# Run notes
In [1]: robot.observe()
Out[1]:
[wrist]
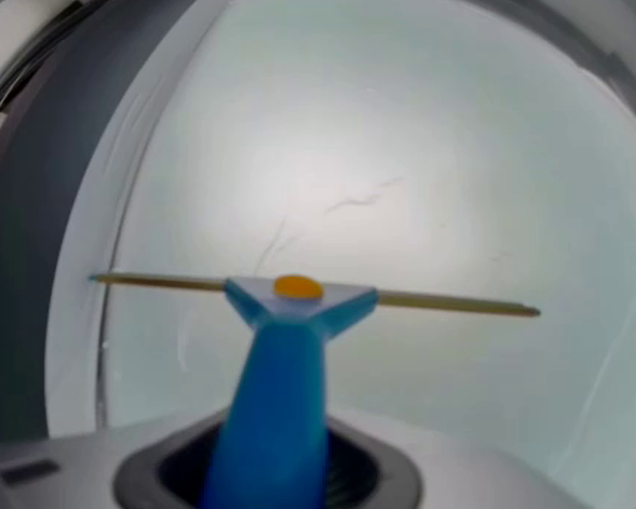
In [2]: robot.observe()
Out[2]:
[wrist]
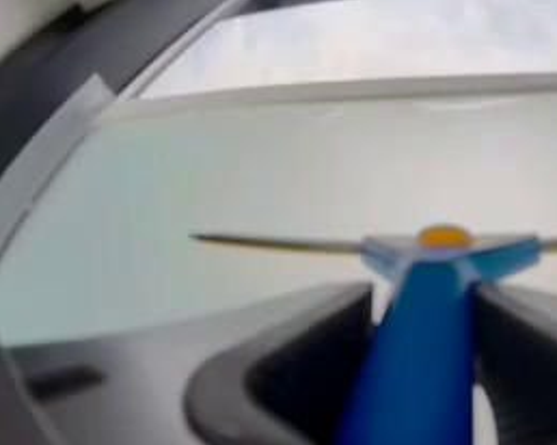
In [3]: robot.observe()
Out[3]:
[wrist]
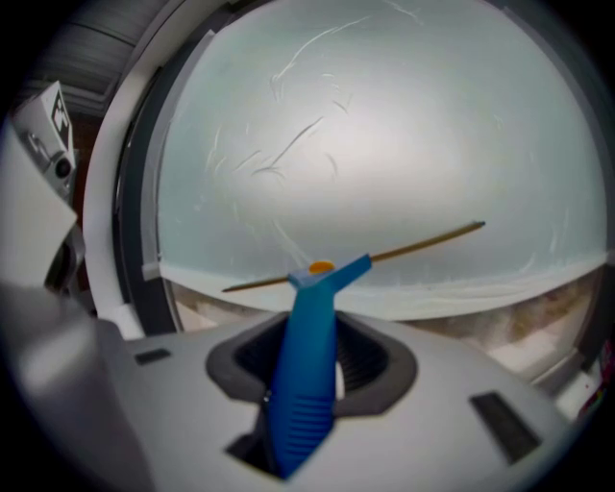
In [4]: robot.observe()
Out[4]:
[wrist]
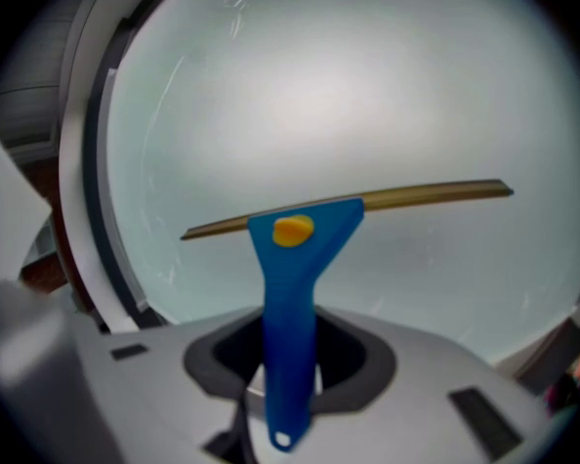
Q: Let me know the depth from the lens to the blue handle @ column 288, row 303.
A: Around 3.2 inches.
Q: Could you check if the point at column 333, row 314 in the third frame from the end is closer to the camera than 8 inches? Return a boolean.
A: True
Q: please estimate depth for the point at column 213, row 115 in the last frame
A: Depth: 5.0 inches.
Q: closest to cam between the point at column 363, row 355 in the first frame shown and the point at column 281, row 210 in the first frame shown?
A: The point at column 363, row 355 in the first frame shown sits closer.
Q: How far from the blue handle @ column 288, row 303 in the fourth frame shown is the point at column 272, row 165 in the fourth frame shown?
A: 4.3 inches
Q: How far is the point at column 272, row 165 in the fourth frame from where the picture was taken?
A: 4.8 inches.
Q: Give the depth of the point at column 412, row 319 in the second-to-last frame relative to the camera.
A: The camera is 5.7 inches from the point at column 412, row 319 in the second-to-last frame.
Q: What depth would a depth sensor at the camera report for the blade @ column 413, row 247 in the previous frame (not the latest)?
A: Estimated at 5.5 inches.
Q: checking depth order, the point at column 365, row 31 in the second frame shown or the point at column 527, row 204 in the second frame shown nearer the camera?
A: Going with the point at column 527, row 204 in the second frame shown.
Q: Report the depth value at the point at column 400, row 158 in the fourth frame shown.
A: 3.4 inches or so.
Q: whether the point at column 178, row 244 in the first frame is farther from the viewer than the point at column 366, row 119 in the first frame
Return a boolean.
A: False
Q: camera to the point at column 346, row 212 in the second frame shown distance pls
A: 8.7 inches.
